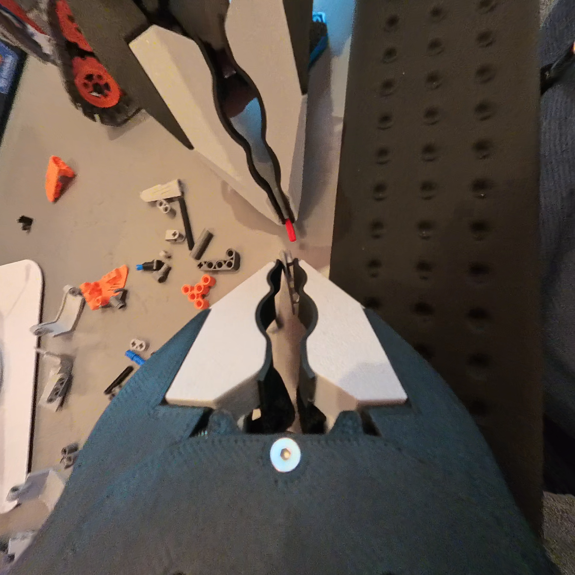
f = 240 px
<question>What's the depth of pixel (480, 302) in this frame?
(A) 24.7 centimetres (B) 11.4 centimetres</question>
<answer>B</answer>
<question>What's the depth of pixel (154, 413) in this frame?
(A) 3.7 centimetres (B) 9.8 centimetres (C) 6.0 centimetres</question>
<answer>C</answer>
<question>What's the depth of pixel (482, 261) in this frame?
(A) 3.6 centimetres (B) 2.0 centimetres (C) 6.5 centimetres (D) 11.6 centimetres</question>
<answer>D</answer>
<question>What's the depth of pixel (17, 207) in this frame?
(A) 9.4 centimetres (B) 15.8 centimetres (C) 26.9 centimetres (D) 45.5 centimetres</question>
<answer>C</answer>
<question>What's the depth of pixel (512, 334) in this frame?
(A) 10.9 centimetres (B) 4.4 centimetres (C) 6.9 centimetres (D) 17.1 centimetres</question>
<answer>A</answer>
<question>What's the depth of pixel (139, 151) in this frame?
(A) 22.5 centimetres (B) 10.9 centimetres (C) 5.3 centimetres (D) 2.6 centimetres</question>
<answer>A</answer>
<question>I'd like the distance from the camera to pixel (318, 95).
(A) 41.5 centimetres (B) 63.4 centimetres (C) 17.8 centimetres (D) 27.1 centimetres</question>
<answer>C</answer>
